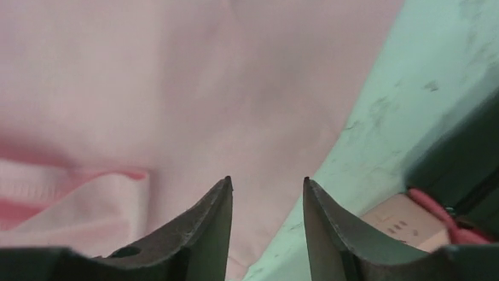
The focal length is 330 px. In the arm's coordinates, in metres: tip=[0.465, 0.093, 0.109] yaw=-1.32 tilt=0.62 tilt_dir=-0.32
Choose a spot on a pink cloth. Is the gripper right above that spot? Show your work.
Pink cloth: at (194, 61)
Spot straight below the gripper: (218, 127)
Error right in the picture ≈ -0.013 m
Error up in the picture ≈ 0.047 m
Picture right, in the arm's axes = (cos(yaw), sin(yaw)) = (cos(-1.32), sin(-1.32)) = (0.248, -0.969)
Picture up, in the arm's axes = (-sin(yaw), cos(yaw)) = (0.969, 0.248)
Move = error right × picture right + error up × picture up = -0.013 × (0.248, -0.969) + 0.047 × (0.969, 0.248) = (0.042, 0.024) m
New position = tip + move = (0.465, 0.093) + (0.042, 0.024) = (0.507, 0.117) m
Distance to move = √(0.042² + 0.024²) = 0.048 m
Lined up (within 0.02 m)? 0.048 ≥ 0.02, so no
